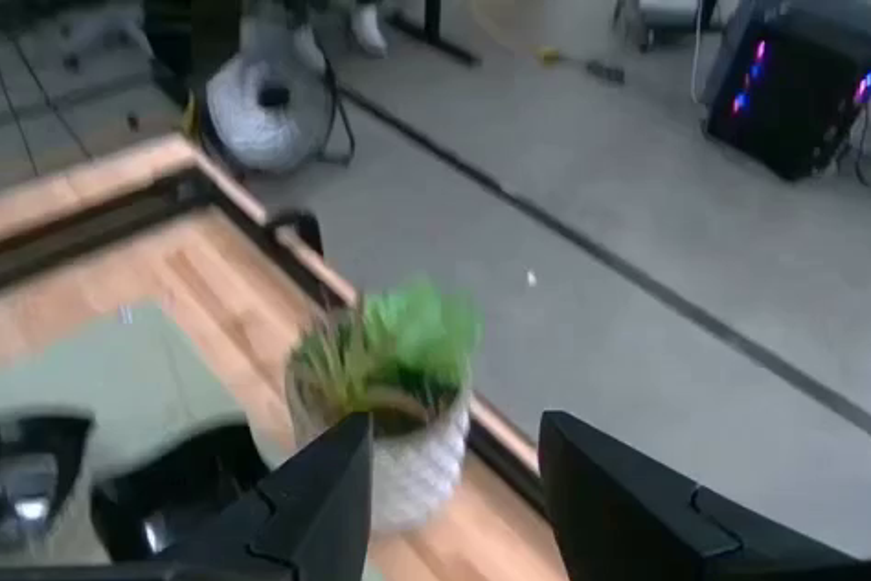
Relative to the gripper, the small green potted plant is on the left.
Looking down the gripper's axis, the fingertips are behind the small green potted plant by twenty-five centimetres.
